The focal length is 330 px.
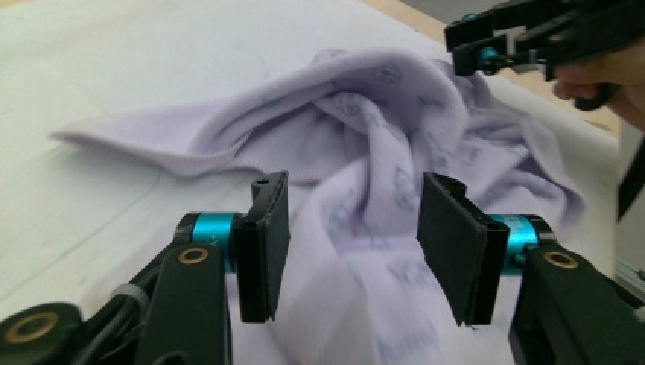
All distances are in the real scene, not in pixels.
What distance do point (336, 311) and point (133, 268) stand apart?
10.7 cm

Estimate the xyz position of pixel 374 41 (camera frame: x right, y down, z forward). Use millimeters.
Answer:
(57, -155, 362)

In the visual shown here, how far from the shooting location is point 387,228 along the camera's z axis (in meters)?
0.197

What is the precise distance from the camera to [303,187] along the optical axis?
0.224 meters

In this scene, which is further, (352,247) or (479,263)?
(352,247)

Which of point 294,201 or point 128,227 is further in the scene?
point 294,201

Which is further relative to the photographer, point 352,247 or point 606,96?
point 606,96

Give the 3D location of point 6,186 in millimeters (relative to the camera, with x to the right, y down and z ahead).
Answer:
(-176, 2, 183)

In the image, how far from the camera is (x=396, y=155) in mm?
203

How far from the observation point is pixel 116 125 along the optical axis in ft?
0.651

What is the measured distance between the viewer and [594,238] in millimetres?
252

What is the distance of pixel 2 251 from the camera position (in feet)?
0.534

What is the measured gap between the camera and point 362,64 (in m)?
0.211

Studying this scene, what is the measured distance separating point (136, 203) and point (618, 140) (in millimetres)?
452

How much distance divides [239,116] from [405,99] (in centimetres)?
11.0

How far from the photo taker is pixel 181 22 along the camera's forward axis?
12.22 inches

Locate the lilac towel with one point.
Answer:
(365, 152)

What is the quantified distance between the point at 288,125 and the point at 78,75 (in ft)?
0.533
